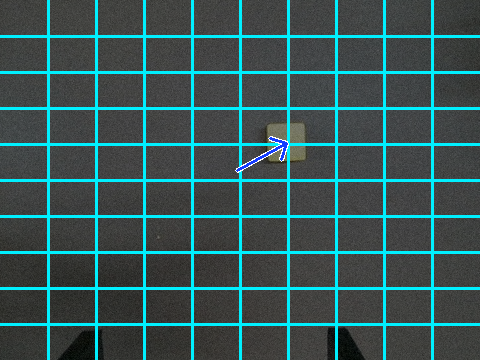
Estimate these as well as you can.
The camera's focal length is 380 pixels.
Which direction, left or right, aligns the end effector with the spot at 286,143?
right
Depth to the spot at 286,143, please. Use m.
0.50
